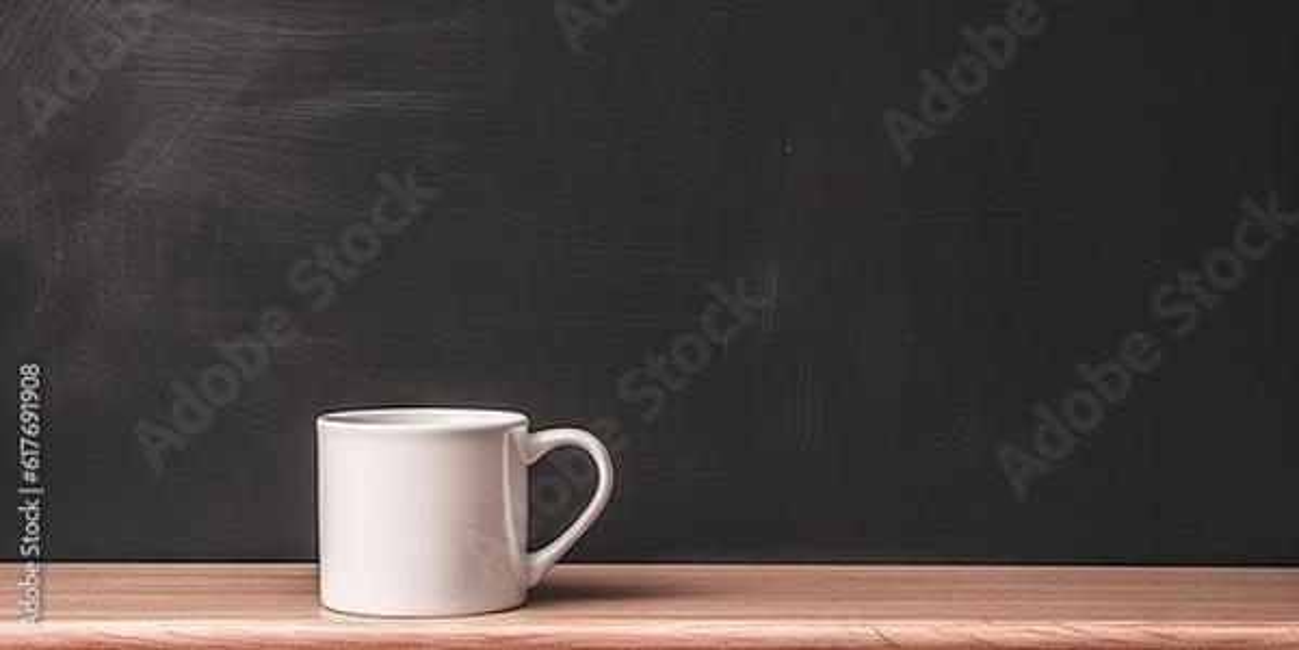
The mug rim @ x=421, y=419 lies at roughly 1.2 m from the camera.
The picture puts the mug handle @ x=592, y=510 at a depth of 1.2 m.
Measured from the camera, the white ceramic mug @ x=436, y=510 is 1.2 m away.
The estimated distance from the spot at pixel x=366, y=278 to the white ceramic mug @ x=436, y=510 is 0.2 m.
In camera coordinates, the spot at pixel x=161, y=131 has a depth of 1.3 m.
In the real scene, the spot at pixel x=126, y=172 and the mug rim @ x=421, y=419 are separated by 0.2 m, point to point.
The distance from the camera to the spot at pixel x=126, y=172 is 1.3 m.
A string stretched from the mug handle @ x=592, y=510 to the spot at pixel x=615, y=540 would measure 0.1 m.
